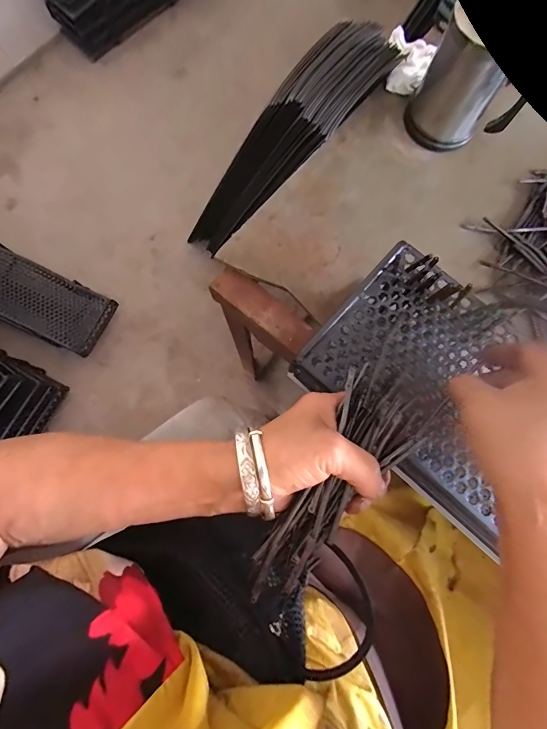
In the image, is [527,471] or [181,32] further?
[181,32]

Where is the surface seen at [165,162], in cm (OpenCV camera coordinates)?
(-28.8, -54.2, 96.8)

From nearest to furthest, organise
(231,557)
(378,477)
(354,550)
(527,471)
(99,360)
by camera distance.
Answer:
(527,471) → (378,477) → (231,557) → (354,550) → (99,360)

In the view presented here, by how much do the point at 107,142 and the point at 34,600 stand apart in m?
1.073

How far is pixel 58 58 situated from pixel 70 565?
1195mm

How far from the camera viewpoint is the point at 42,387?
730 millimetres

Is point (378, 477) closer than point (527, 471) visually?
No

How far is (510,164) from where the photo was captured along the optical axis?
41.5cm

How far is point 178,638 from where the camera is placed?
231mm

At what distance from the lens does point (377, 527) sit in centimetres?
34.1

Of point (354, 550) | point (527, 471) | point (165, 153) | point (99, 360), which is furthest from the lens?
point (165, 153)

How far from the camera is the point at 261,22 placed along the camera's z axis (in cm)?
95.2

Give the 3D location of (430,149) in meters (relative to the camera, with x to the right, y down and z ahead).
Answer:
(0.180, -0.247, 0.415)

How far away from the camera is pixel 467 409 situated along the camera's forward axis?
0.219 m

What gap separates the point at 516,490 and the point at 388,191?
1.117ft

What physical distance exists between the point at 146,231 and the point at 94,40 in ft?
1.566

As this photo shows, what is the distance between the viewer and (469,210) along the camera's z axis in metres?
0.405

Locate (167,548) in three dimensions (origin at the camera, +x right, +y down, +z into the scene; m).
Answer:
(-0.081, 0.141, 0.277)

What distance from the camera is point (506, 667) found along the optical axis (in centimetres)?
20.5

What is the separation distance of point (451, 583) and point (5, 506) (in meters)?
0.412

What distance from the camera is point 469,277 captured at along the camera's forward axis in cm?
39.8

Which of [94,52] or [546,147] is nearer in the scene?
[546,147]

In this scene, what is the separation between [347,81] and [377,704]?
0.560 m
